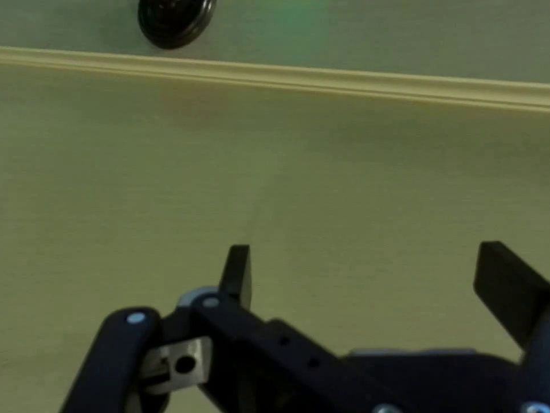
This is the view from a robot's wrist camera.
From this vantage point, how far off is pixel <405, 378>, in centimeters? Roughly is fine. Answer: It's roughly 9 centimeters from the lens.
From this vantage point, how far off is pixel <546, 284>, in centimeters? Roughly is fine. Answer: It's roughly 12 centimeters from the lens.
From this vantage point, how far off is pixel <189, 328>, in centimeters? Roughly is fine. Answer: It's roughly 11 centimeters from the lens.
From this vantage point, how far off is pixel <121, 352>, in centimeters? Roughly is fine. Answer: It's roughly 10 centimeters from the lens.
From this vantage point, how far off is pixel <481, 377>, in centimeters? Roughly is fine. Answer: It's roughly 9 centimeters from the lens.
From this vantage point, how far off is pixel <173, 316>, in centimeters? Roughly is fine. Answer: It's roughly 12 centimeters from the lens.
